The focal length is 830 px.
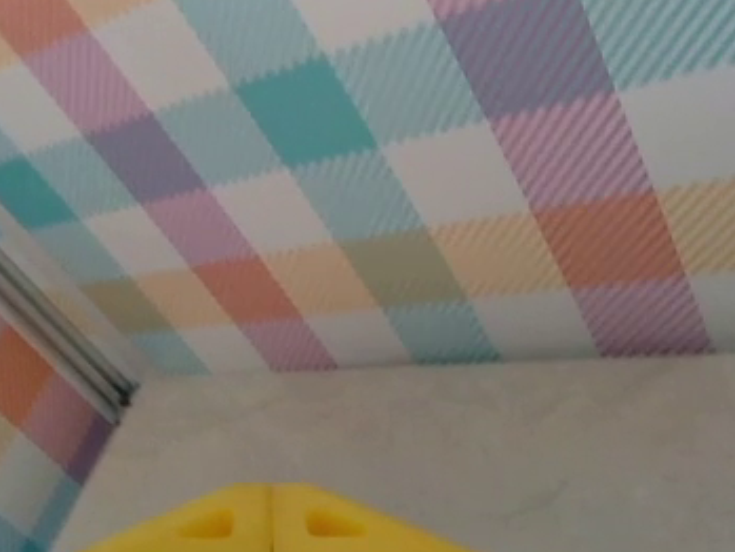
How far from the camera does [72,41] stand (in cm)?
63.4

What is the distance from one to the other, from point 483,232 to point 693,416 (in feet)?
0.672

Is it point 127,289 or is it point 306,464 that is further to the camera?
point 127,289

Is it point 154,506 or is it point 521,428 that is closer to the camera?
point 521,428

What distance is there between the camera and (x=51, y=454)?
0.967 meters

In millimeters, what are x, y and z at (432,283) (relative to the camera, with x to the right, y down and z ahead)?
(55, 5, 735)

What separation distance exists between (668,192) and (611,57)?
117 millimetres

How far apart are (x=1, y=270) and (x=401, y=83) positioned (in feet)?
1.826

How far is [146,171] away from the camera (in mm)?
730

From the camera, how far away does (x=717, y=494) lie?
0.614 metres

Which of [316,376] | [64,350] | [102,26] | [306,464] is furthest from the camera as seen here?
[64,350]

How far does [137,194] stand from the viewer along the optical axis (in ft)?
2.482

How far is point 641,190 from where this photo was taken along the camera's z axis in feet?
1.973

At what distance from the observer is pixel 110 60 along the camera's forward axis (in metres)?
0.637

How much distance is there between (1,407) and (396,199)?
544 mm

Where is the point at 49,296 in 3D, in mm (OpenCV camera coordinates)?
(-374, 25, 940)

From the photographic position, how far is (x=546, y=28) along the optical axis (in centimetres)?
52.5

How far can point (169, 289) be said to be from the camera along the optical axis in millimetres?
857

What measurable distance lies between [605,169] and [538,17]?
0.129 meters

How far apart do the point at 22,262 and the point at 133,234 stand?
18.7 centimetres

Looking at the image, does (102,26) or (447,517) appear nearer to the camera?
(102,26)

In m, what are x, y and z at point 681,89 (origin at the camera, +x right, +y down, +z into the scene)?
(0.193, -0.117, 0.534)

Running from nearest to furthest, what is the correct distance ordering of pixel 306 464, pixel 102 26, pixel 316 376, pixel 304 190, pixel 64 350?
1. pixel 102 26
2. pixel 304 190
3. pixel 306 464
4. pixel 316 376
5. pixel 64 350
